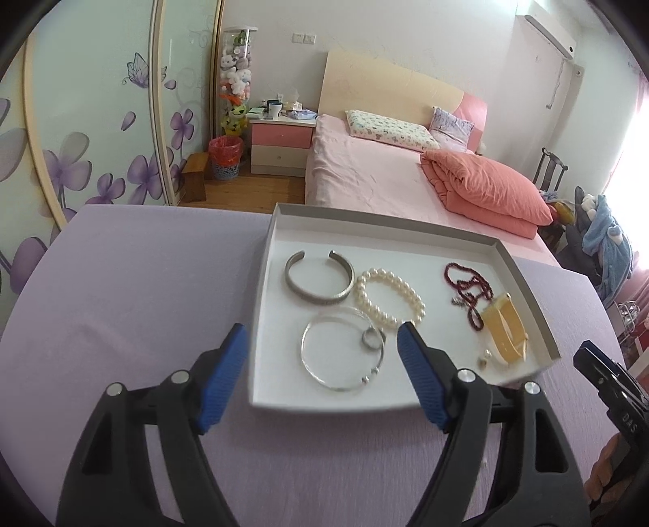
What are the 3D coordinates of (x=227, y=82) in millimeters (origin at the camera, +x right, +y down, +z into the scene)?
(-699, -1330, 1362)

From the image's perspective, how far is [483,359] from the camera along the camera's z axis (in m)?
0.200

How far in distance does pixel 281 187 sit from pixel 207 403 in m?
1.771

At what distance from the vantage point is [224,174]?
5.349ft

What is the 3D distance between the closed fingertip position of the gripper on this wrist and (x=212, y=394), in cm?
7.2

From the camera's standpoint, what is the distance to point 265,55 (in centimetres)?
136.3

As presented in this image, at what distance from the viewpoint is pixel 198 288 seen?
0.698 feet

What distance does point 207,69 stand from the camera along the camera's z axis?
1.290m

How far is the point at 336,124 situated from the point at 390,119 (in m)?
0.451

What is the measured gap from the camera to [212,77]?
4.533 ft

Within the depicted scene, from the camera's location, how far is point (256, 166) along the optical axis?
174.8 centimetres

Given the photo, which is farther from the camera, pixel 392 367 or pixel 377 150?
pixel 377 150

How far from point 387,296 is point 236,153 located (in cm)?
171.3

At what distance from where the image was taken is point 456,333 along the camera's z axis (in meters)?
0.223

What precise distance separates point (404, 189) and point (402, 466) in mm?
1122

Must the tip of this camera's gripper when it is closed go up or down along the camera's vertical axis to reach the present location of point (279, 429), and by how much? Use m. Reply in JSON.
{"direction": "down", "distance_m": 0.081}

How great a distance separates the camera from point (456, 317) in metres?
0.237

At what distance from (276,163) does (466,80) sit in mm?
1826

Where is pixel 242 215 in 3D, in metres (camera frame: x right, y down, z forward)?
(-0.100, -0.061, 0.295)

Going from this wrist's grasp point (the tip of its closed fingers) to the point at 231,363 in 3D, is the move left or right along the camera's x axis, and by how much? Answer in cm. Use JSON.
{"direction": "left", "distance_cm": 3.6}

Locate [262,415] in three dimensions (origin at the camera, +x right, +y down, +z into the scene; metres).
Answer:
(-0.043, 0.107, 0.150)

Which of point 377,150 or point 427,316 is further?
point 377,150

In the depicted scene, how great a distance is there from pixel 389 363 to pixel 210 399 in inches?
6.35

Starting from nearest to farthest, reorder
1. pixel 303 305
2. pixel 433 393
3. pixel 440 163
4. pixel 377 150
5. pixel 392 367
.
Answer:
pixel 433 393 → pixel 392 367 → pixel 303 305 → pixel 440 163 → pixel 377 150

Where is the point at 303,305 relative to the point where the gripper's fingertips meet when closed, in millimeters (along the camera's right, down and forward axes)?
(-17, 2, 89)

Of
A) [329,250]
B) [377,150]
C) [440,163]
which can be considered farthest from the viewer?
[377,150]
